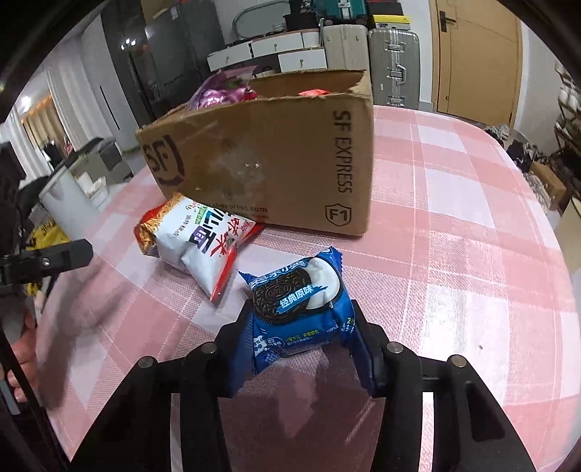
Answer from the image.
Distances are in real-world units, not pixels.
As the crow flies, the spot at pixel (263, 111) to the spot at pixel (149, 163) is 15.1 cm.
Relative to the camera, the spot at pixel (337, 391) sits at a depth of 11.3 cm.
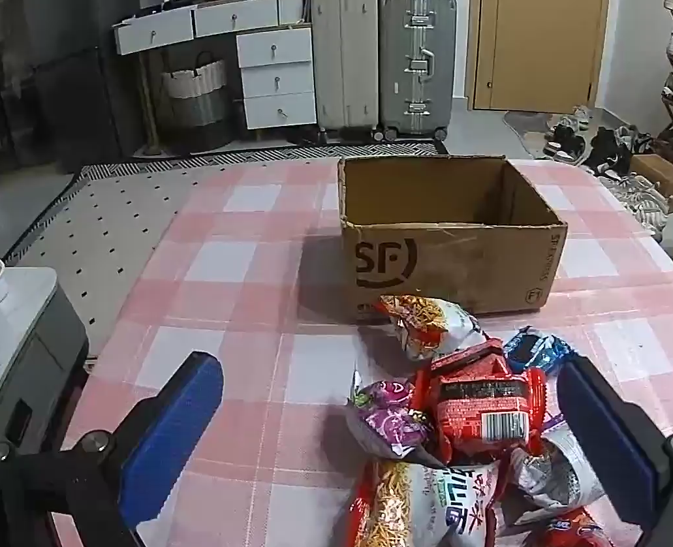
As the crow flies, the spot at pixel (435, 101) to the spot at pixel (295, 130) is 93.0 cm.
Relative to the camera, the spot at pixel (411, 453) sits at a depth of 28.0 cm.
